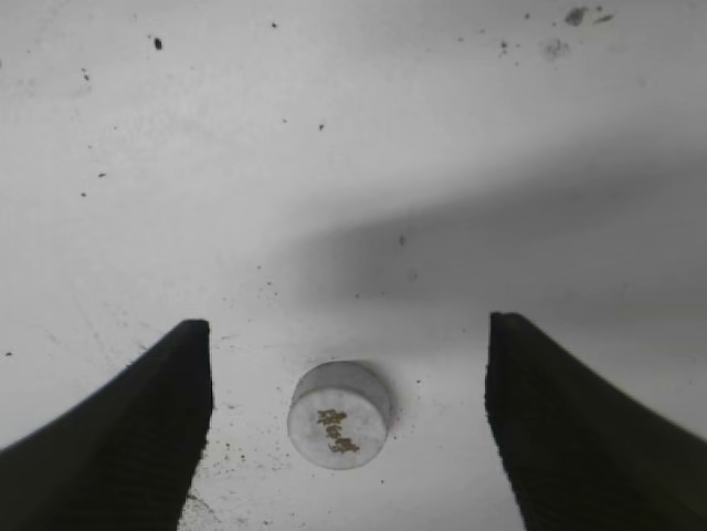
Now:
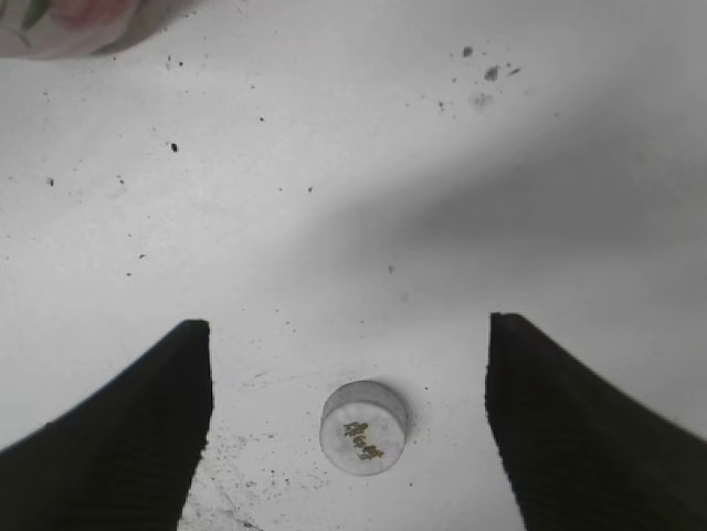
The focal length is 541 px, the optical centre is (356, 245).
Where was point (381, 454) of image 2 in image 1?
[356, 449]
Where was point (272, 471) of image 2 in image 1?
[227, 445]
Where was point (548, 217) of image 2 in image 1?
[605, 207]
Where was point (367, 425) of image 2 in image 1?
[345, 415]
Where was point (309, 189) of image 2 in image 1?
[320, 127]
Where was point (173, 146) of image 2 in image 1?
[157, 42]
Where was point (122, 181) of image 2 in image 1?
[86, 77]
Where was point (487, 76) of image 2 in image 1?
[569, 19]
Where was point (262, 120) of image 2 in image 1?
[274, 26]
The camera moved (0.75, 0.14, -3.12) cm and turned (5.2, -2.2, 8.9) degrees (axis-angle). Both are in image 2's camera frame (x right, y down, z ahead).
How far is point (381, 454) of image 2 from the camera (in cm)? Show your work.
In image 1: (356, 449)
Lens distortion: small
Without the rotation = (356, 449) rotated by (-5.2, 2.2, -8.9) degrees = (414, 503)
Parallax in y = 503 - 454 = 49 px
Pixels from centre = 503 - 245 = 258 px
Depth = (focal length · move down - pixels from centre · move ahead) / parallax = (541 · 0.14 - 258 · (-3.12)) / 49 = (75.74 - (-804.96)) / 49 = 880.7 / 49 = 18.0 cm
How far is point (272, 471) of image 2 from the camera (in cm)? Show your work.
In image 1: (227, 445)
Lens distortion: small
Without the rotation = (227, 445) rotated by (-5.2, 2.2, -8.9) degrees = (281, 518)
Parallax in y = 518 - 471 = 47 px
Pixels from centre = 518 - 245 = 273 px
Depth = (focal length · move down - pixels from centre · move ahead) / parallax = (541 · 0.14 - 273 · (-3.12)) / 47 = (75.74 - (-851.76)) / 47 = 927.5 / 47 = 19.7 cm
